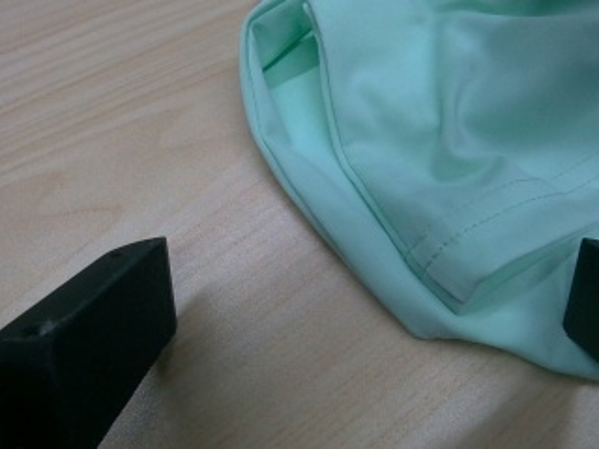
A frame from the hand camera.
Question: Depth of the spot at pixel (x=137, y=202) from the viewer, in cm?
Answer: 11.6 cm.

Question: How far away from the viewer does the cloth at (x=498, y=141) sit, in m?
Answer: 0.100 m.

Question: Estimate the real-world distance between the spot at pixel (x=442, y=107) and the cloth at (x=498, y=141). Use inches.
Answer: 0.8 in.

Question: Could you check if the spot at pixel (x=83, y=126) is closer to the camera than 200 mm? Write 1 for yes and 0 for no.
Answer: 1

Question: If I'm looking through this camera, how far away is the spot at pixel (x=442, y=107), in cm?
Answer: 11.2 cm.

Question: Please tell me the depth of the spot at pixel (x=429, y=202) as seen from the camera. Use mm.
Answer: 92 mm.

